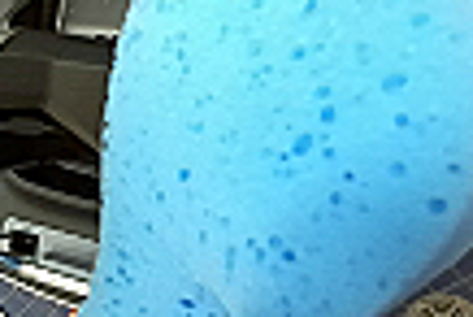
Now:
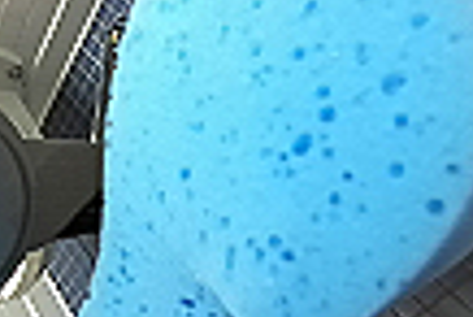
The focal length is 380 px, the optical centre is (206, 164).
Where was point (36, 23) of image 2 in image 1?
out of view
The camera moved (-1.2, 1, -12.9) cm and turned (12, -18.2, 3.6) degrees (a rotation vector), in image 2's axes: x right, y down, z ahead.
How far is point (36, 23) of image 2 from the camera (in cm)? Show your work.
Same point in image 1: out of view, so can't triangulate
Depth: about 119.8 cm
